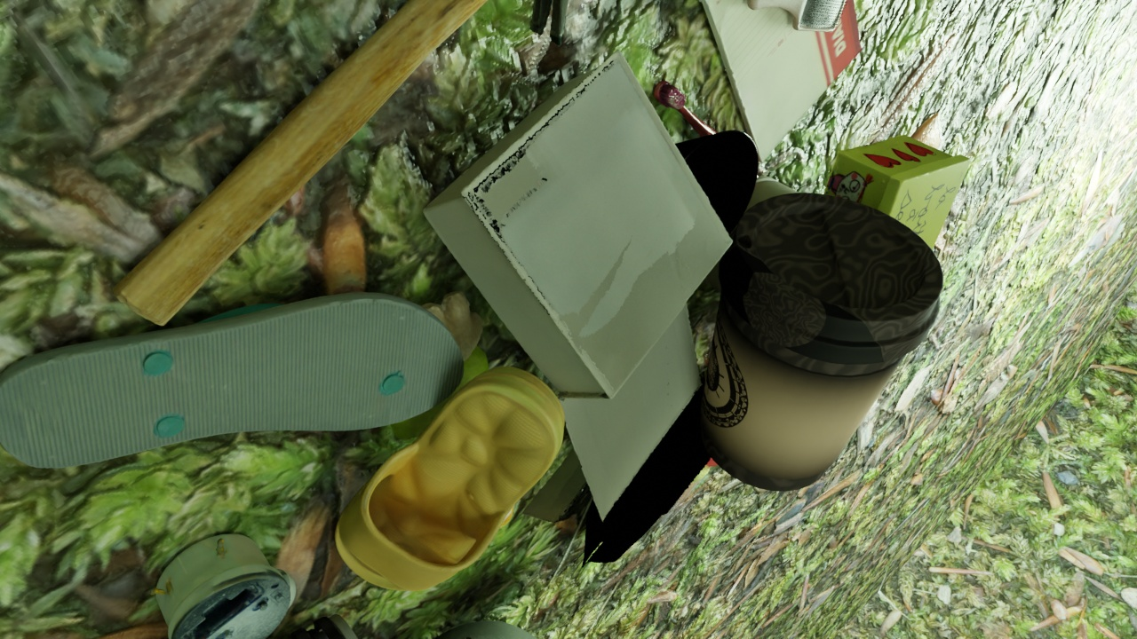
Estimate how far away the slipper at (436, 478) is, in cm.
58.6
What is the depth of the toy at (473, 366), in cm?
60.8
